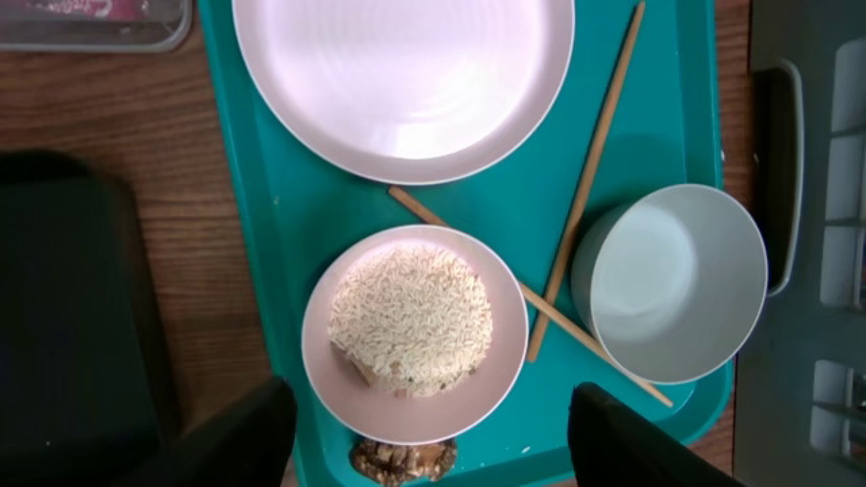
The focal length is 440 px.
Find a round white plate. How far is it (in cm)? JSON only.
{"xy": [410, 85], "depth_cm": 25.6}
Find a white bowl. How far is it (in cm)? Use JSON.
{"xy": [669, 268], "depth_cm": 30.1}
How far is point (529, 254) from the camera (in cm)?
28.5
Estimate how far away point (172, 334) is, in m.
0.254
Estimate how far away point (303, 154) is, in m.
0.254
